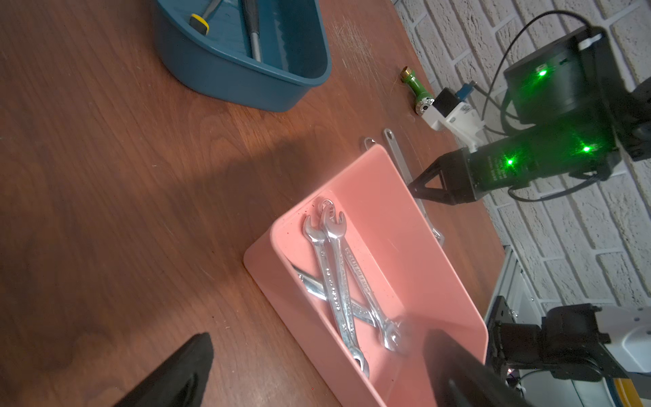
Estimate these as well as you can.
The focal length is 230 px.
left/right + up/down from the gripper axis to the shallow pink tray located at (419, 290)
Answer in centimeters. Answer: Right: 11.8 centimeters and down: 12.4 centimeters.
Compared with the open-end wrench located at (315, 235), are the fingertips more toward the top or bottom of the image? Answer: Bottom.
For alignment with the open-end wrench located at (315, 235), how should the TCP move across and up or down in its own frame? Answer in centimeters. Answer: Left: 0.7 centimeters and down: 4.9 centimeters.
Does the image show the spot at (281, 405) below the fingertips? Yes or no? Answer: Yes.
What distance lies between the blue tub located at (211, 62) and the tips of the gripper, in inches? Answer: 7.8 inches.
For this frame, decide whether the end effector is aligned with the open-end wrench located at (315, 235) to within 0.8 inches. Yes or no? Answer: No.
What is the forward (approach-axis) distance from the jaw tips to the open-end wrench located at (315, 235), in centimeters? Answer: 14.2 centimeters.
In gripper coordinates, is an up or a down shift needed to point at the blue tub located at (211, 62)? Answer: Up.
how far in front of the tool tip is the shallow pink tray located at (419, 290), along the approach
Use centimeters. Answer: 14.1 centimeters.
